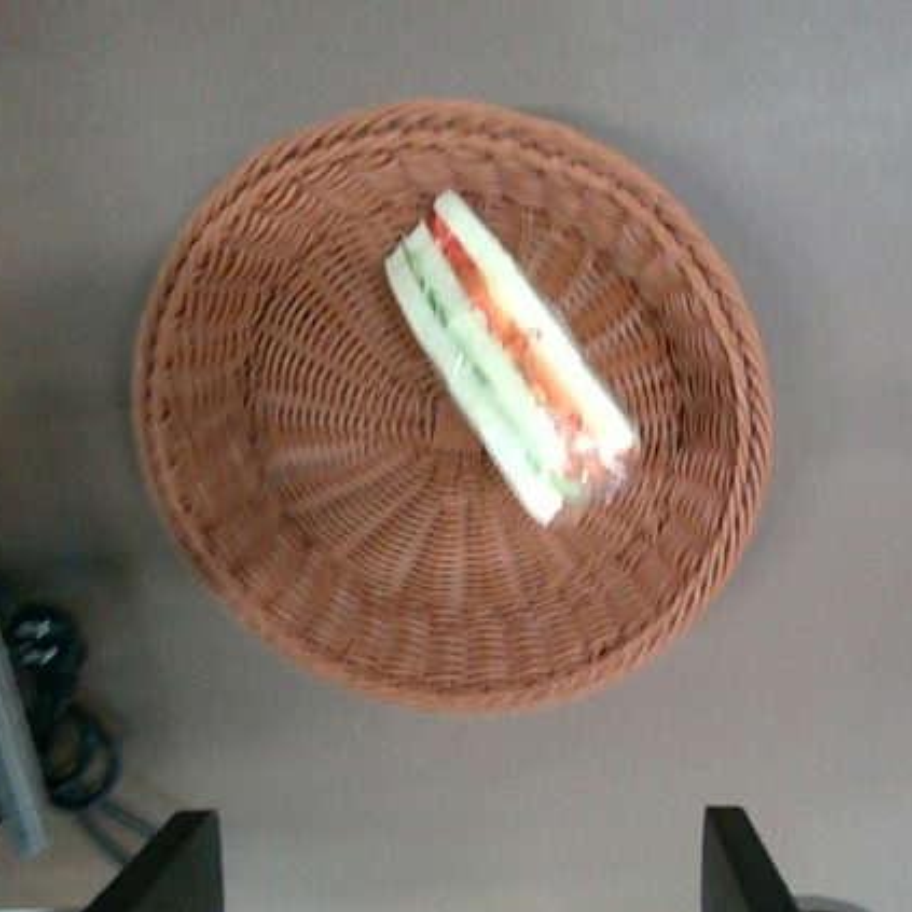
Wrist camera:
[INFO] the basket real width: 0.290 m
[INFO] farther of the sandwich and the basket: The basket
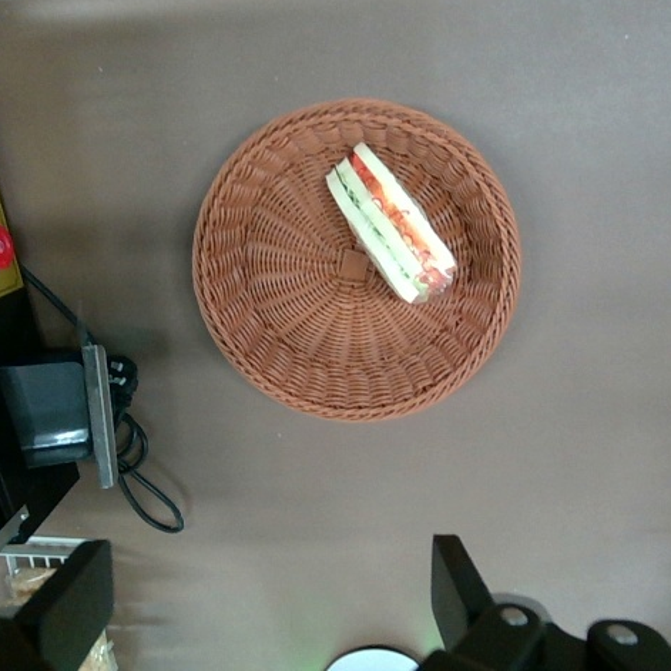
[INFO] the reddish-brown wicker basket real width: 0.294 m
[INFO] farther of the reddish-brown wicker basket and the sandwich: The reddish-brown wicker basket
